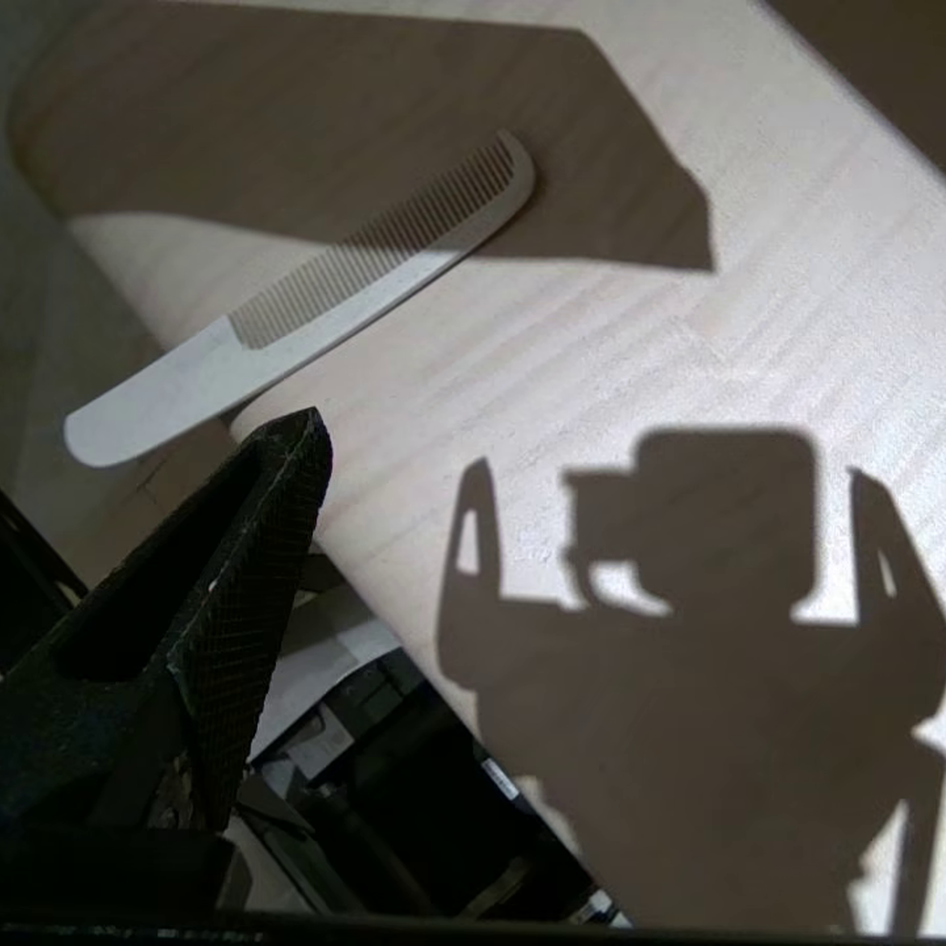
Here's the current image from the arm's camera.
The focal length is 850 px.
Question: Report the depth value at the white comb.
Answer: Estimated at 244 millimetres.

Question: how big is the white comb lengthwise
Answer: Maybe 158 millimetres.

